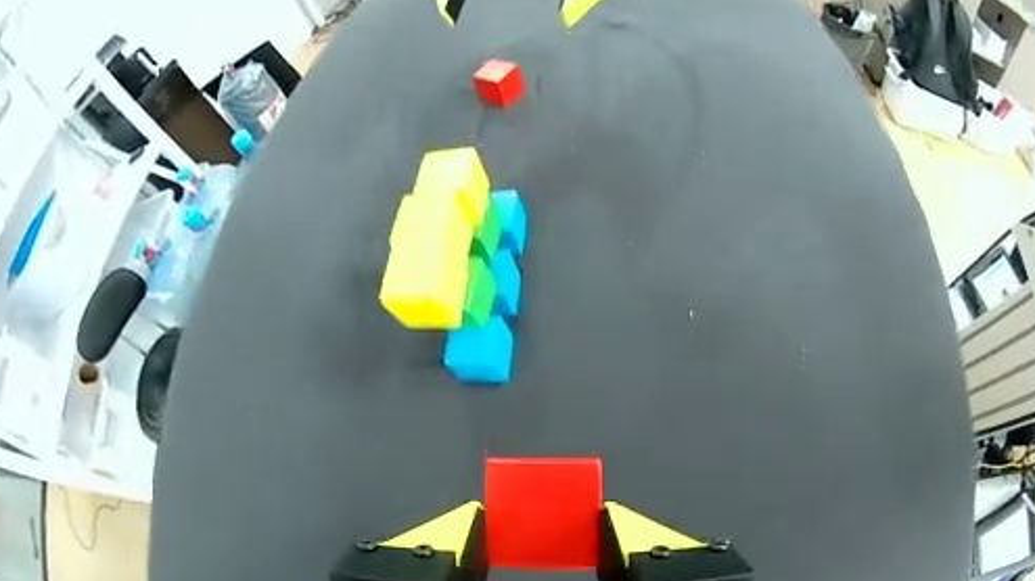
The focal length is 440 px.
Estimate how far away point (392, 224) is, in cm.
32.7
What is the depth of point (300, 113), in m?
0.428
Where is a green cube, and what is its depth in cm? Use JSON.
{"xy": [481, 291], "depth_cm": 23.5}
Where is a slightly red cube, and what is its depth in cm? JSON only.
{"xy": [542, 500], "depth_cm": 11.0}
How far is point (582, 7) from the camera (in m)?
0.233
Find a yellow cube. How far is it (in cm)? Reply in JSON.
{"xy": [452, 170], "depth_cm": 21.6}
